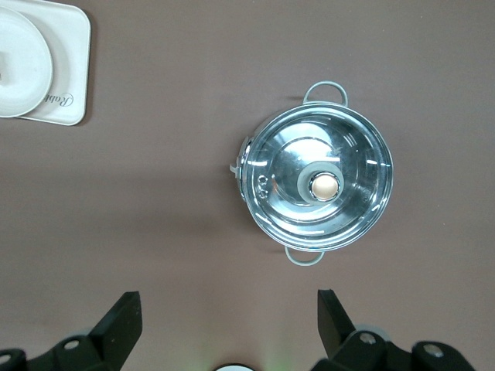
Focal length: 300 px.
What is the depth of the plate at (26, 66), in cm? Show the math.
Physical size ≈ 17.3 cm
Edge pixels: (26, 18), (26, 112)
Size in pixels = 112 − 18 = 94 px
Depth = focal length × physical size / size in pixels = 300 × 17.3 / 94 = 55.2 cm
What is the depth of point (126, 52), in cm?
57.0
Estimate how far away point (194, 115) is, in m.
0.590
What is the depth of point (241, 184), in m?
0.500
